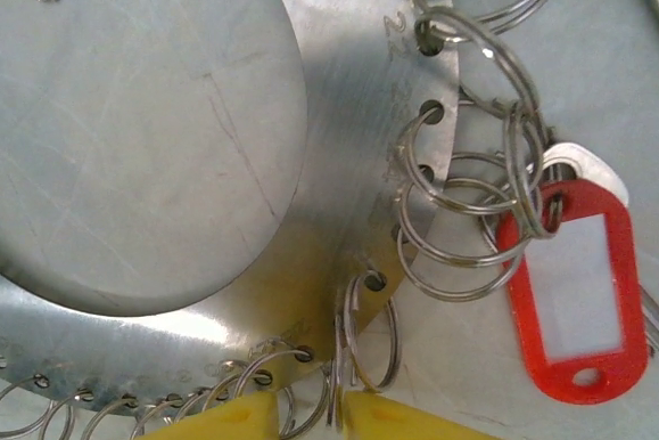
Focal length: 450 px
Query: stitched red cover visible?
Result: no
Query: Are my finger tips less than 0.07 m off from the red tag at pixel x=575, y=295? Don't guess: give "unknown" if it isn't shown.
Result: yes
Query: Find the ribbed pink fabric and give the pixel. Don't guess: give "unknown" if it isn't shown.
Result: unknown
